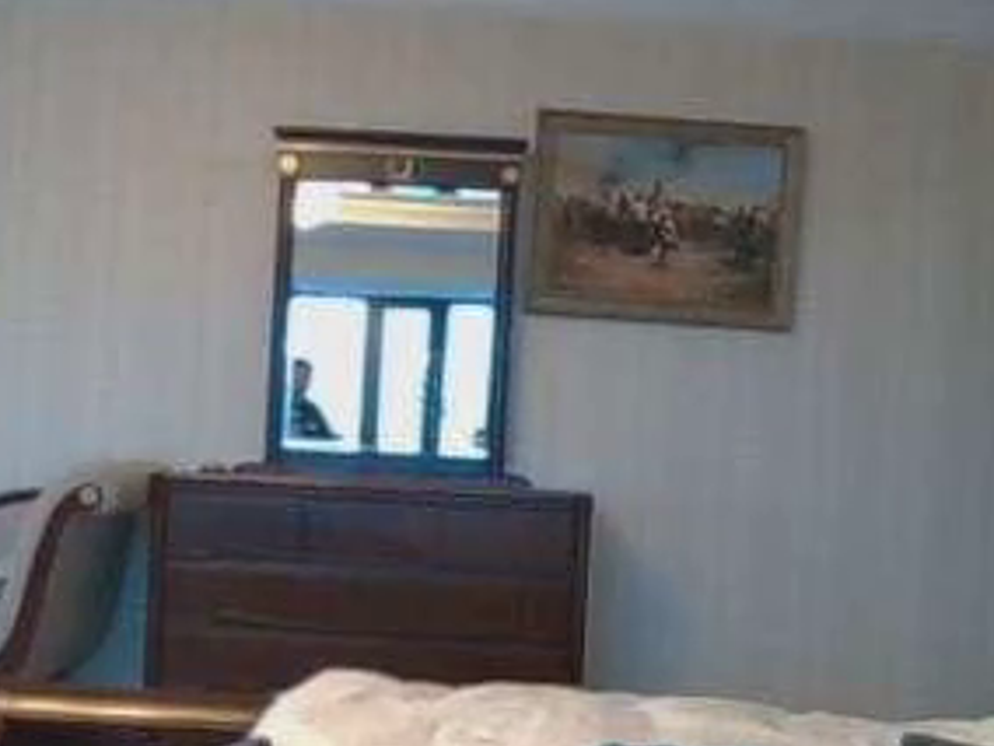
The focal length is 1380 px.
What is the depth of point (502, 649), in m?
3.602
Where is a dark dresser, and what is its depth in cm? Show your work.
Location: (288, 572)
Edges: (152, 581), (586, 581)
Size in pixels = 586 - 152 = 434 px
True size ≈ 112.7 cm
Depth = focal length * true size / size in pixels = 1380 * 112.7 / 434 = 358.4 cm
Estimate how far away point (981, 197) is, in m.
4.127
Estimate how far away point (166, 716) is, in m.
2.144
